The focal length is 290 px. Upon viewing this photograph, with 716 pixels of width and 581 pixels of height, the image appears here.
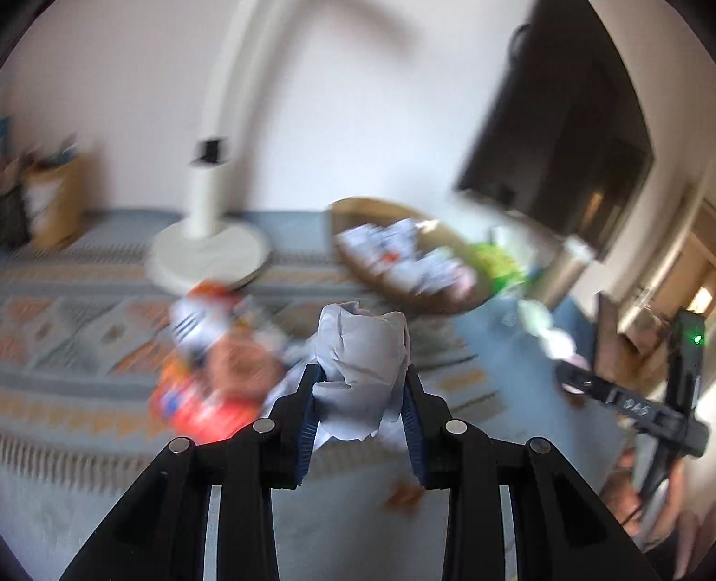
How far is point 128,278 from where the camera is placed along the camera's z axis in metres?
0.24

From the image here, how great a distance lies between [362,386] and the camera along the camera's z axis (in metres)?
0.09

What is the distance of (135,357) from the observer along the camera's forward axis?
18.5 centimetres

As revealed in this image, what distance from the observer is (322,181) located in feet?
1.40

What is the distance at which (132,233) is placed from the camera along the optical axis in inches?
11.54

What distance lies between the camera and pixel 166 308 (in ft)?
0.78

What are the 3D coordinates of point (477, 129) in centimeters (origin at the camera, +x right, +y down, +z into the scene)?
(21.7, -29.5, 42.8)

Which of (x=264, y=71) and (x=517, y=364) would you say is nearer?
(x=264, y=71)

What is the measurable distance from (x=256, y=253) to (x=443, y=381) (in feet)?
0.86

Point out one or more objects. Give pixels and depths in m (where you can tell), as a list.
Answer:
- white lamp (208,249): 0.304 m
- crumpled paper wad (361,360): 0.098 m
- patterned runner (74,333)

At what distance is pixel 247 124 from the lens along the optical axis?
323mm

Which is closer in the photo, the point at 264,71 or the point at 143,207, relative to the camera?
the point at 264,71

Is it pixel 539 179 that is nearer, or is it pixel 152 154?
pixel 152 154

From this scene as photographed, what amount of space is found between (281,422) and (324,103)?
15.82 inches

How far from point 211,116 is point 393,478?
0.40 m

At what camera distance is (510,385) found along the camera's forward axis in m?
0.32

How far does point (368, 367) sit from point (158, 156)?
406 mm

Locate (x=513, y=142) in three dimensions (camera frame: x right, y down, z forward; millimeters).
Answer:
(252, -243, 369)
